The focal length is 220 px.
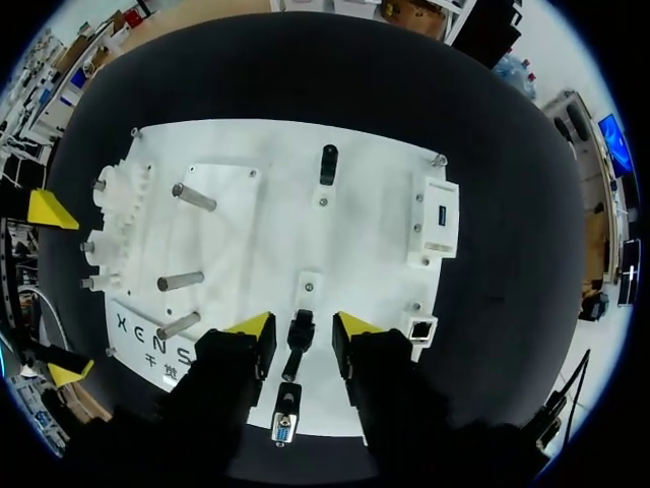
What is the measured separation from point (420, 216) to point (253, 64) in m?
0.206

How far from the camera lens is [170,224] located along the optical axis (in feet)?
0.456

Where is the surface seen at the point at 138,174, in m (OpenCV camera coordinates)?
(-0.150, -0.055, 0.132)

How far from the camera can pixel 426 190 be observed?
0.391 feet

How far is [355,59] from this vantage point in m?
0.154

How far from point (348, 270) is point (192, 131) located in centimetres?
16.7

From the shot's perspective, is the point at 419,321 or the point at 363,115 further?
the point at 363,115

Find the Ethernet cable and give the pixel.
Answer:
(298, 341)

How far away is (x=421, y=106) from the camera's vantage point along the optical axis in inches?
5.87

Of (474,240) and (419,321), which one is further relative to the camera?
(474,240)

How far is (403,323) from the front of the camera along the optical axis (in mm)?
129

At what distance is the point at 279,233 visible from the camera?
13.8 cm

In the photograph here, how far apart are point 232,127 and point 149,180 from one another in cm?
8.6

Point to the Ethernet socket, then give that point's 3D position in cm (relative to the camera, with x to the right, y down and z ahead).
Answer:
(420, 326), at (6.9, 5.7, 11.9)

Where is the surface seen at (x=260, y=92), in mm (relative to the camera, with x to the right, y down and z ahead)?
(-47, -128, 152)

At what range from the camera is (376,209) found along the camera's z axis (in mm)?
137

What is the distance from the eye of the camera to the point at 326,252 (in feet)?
0.447

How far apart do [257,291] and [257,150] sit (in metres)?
0.098
